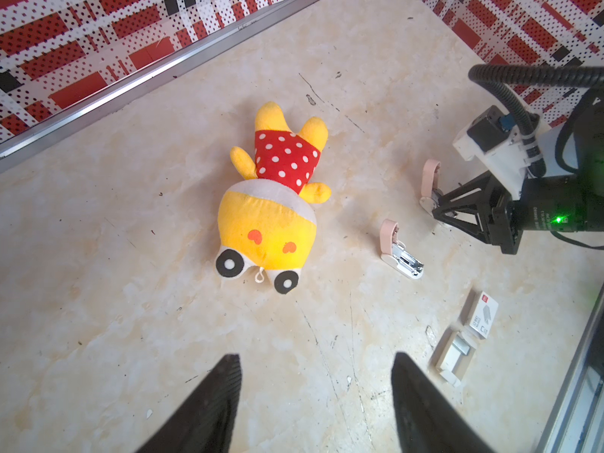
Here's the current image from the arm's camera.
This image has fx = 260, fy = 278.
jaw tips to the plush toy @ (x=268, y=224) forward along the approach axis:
7.1 in
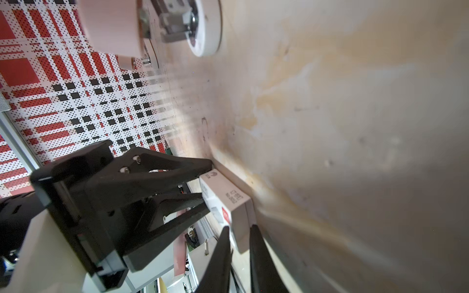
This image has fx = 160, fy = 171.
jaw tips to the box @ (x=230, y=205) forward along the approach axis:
0.2 in
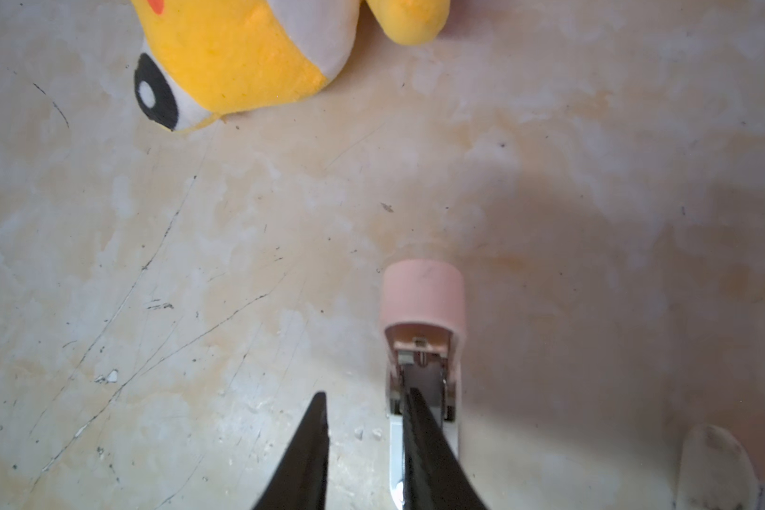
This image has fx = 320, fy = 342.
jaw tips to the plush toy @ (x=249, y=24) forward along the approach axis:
2.5 in
